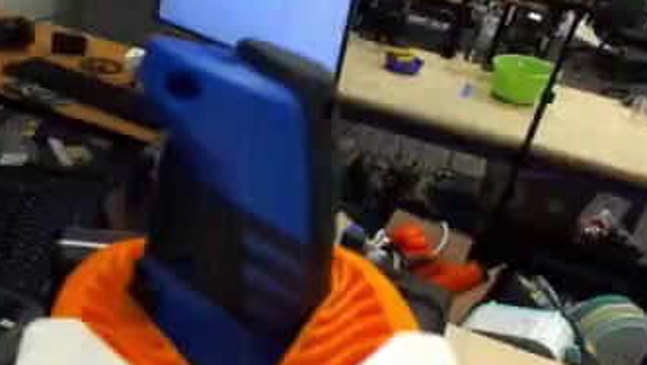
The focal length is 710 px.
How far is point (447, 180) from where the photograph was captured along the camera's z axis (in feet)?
10.669

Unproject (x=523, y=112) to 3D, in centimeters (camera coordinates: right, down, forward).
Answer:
(65.2, -23.1, 251.5)

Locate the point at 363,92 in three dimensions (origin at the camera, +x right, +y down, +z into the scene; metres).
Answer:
(0.118, -0.280, 2.288)

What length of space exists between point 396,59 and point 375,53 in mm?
231

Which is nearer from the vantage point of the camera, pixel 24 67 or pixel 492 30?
pixel 24 67

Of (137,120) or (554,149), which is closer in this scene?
(137,120)

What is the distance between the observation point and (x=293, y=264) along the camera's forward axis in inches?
5.98

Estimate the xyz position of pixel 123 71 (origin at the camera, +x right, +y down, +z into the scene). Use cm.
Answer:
(-51.7, -28.9, 180.4)

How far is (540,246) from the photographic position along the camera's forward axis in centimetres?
242.8

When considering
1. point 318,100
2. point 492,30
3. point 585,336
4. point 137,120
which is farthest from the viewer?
point 492,30

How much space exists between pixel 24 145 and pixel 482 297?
7.461 ft

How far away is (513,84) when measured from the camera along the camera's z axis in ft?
8.374

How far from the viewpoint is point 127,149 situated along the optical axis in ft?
4.820

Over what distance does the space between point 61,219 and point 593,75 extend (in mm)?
5226

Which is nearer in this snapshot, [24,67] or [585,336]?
[585,336]

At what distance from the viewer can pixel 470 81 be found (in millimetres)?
2784

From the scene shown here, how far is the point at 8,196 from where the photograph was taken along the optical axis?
2.911ft

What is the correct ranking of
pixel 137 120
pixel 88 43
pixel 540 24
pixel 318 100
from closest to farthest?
pixel 318 100 < pixel 137 120 < pixel 88 43 < pixel 540 24

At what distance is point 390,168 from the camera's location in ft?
10.874

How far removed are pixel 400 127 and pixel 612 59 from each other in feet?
14.567

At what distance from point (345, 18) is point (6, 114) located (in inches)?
85.70

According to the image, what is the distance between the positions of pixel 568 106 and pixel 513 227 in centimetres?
51.0

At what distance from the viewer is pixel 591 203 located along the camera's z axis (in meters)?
2.858
